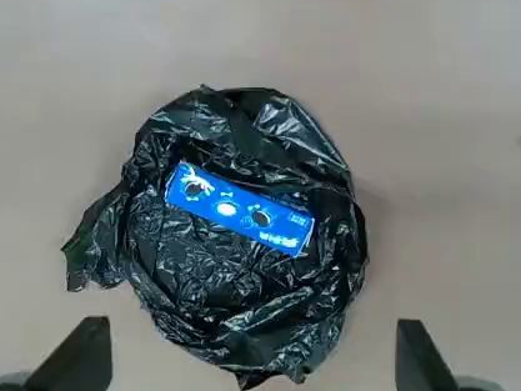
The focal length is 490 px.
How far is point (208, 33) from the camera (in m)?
0.592
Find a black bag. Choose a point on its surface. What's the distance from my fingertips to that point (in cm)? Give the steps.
Where the fingertips would meet: at (256, 326), depth ≈ 15.6 cm
Black bag: at (256, 311), depth ≈ 65.1 cm
Ahead = object depth − fingertip depth = 65.1 − 15.6 = 49.5 cm
Right of the fingertips ≈ -2.6 cm
Down from the fingertips ≈ 14.1 cm
Straight-line distance = √(ahead² + right² + down²) = √(49.5² + (-2.6)² + 14.1²) = 51.5 cm
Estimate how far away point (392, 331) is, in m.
0.684
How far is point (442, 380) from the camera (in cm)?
10.6
